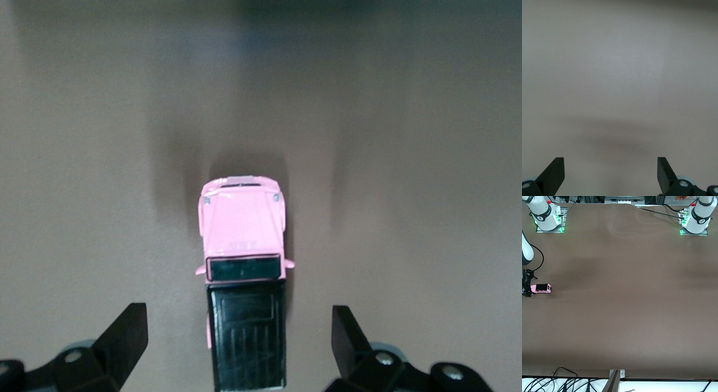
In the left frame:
> camera image wise should i go up or down to be aiming at the black roof seen at (x=247, y=338)
Down.
